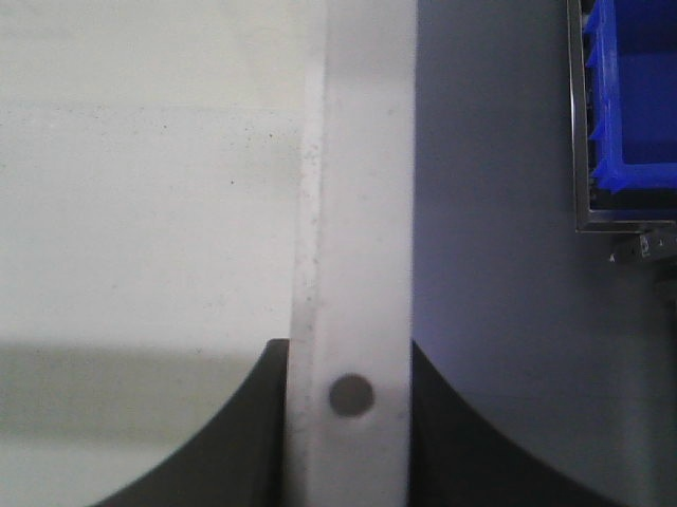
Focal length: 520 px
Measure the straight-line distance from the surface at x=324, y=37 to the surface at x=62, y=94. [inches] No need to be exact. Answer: about 18 in
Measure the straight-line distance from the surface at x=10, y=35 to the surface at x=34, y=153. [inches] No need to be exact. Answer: about 9 in
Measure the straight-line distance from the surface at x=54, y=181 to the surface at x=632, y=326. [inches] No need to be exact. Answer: about 37 in
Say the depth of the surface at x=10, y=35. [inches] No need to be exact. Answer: about 10 in
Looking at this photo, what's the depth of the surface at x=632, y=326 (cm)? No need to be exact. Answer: about 95 cm
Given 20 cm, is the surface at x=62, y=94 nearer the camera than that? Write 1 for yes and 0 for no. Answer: 0
